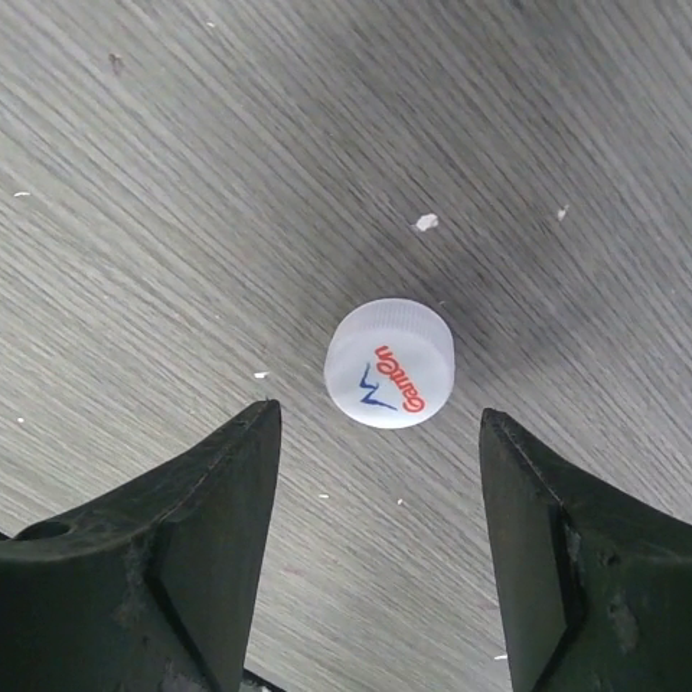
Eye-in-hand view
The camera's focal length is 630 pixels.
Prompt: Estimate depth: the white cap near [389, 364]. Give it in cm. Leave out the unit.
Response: 13.9

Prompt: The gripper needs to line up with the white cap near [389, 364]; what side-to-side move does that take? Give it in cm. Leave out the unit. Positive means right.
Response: 0.3

